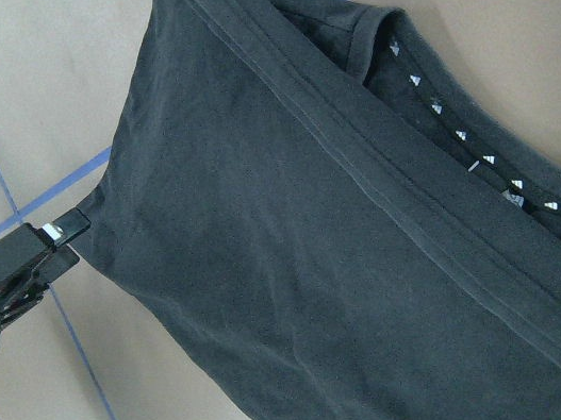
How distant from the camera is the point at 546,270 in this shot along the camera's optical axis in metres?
0.265

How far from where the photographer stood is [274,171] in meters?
0.351

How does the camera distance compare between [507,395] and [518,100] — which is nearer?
[518,100]

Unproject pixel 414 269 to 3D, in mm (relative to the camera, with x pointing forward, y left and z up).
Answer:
(311, -85, -38)

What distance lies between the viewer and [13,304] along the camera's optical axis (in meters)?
0.434

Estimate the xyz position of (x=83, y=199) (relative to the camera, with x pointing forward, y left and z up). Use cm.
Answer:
(49.5, 19.8, 1.1)

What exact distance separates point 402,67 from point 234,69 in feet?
0.403

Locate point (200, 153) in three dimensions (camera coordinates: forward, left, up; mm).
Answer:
(387, 63, 44)

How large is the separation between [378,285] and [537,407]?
11.5cm

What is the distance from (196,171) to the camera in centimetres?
39.5

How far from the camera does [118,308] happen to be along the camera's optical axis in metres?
0.520

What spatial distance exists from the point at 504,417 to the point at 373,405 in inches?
3.56

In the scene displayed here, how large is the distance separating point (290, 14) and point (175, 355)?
34.0 centimetres

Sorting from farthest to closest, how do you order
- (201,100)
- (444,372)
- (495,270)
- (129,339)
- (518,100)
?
(129,339) > (201,100) > (444,372) > (495,270) > (518,100)

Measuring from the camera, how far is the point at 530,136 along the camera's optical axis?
0.839 ft

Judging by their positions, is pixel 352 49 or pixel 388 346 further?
pixel 388 346

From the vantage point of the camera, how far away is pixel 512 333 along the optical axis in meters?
0.286

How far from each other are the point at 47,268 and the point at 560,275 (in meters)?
0.403

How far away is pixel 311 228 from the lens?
1.135ft

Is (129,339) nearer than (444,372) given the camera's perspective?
No

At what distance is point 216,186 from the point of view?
38.7 centimetres

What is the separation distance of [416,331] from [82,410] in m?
0.495

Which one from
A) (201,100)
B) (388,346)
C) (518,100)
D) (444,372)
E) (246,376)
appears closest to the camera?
(518,100)
